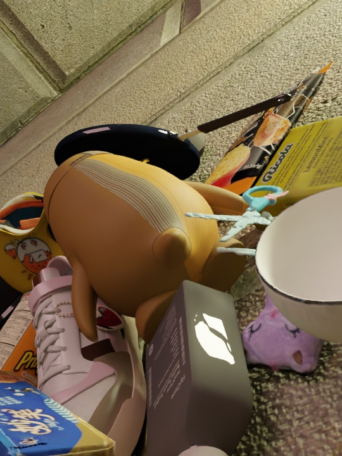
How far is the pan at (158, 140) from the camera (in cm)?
73.9
